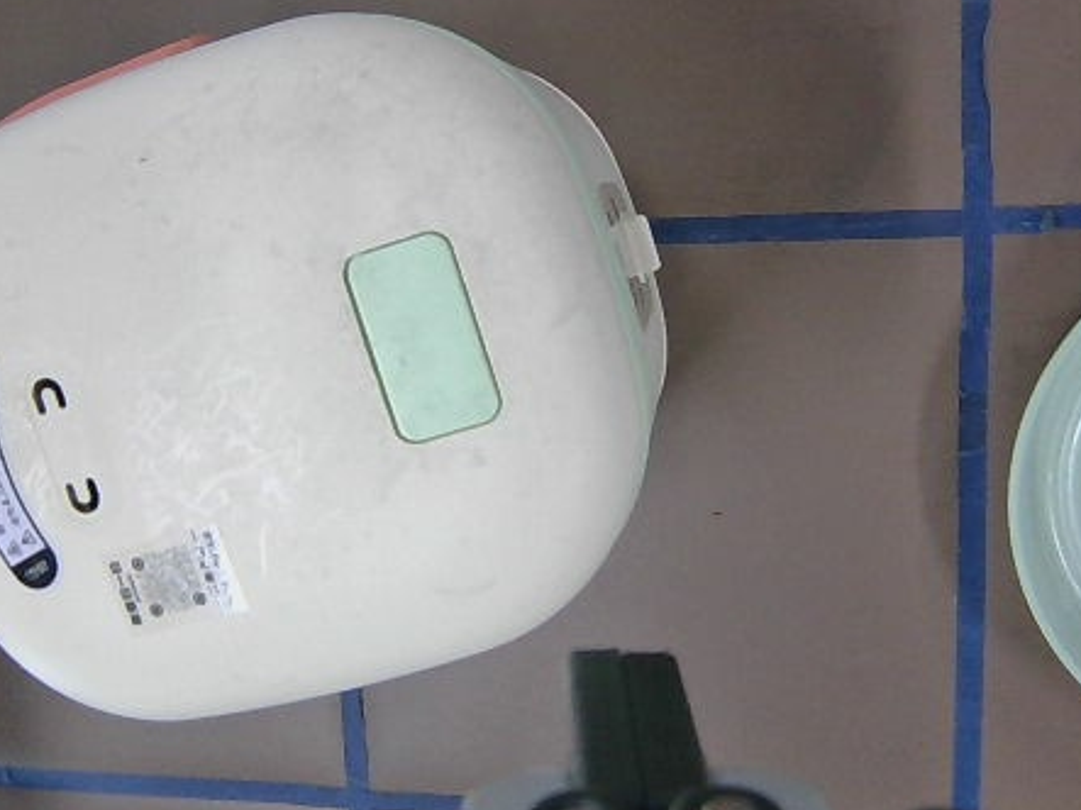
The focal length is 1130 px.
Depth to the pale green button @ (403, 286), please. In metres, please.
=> About 0.252 metres
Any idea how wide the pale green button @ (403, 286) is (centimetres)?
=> About 2.5 centimetres
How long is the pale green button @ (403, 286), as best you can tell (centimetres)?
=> About 4.4 centimetres
